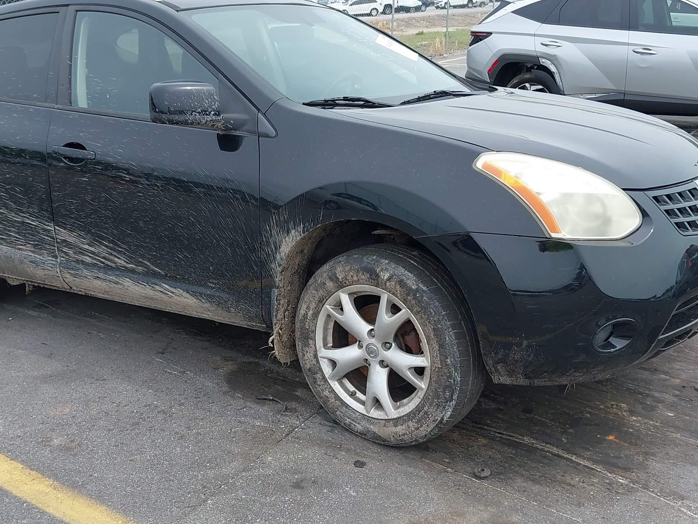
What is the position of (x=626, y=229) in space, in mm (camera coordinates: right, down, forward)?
(968, -112, 3047)

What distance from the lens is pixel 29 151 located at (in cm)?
406

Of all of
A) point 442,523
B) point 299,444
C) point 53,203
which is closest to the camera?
point 442,523

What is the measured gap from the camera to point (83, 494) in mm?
3026

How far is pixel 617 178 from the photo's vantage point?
315 centimetres

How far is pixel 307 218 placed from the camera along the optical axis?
335 centimetres

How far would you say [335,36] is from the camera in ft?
14.1

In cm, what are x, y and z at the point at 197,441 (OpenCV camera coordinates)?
(-61, 72, 339)

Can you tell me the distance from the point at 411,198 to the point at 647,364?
5.71ft

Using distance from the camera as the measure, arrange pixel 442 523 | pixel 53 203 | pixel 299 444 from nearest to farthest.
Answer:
1. pixel 442 523
2. pixel 299 444
3. pixel 53 203

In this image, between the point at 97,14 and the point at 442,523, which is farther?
the point at 97,14

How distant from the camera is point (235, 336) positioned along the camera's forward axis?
4520mm

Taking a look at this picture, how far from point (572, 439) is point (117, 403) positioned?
1929mm

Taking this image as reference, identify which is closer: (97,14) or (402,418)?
(402,418)

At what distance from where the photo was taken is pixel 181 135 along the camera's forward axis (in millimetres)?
3638

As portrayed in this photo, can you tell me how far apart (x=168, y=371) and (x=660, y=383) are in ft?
7.47

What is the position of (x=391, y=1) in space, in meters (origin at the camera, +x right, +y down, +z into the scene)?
(0.99, -6.12, 20.20)

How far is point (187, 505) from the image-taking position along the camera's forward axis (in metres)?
2.96

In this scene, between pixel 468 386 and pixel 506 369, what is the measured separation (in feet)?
0.50

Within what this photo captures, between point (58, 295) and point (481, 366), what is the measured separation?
3.03m

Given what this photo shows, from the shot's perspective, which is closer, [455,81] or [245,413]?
[245,413]

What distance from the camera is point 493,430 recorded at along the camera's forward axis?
3523 mm

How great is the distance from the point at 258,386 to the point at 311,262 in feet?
2.30
